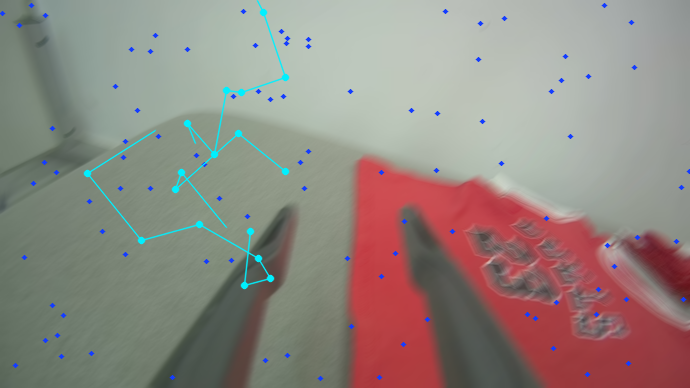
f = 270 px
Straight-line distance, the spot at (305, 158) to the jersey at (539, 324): 299 mm.
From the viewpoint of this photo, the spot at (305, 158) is 346 mm away.
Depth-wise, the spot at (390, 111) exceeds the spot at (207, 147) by 242 mm.
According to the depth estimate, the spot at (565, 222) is 396 mm from the camera.
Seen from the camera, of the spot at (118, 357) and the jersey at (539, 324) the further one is the jersey at (539, 324).
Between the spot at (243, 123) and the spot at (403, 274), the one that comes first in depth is the spot at (403, 274).
